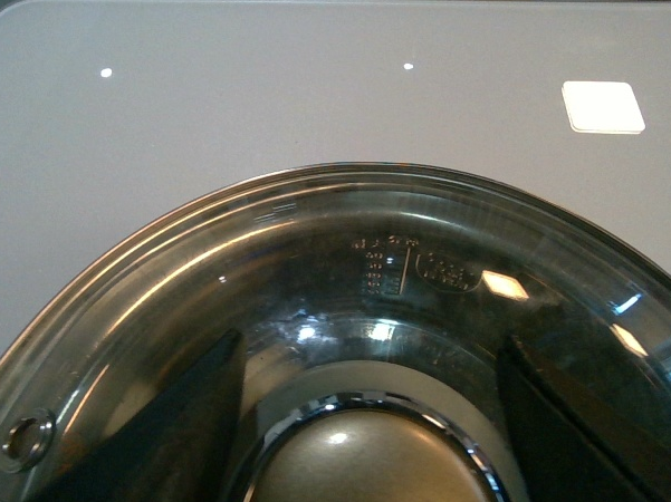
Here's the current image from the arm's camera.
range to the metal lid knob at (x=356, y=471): 0.076 meters
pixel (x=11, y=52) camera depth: 0.471 meters
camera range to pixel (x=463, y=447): 0.080 meters
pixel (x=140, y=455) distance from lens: 0.063 meters
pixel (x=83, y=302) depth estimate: 0.142 meters
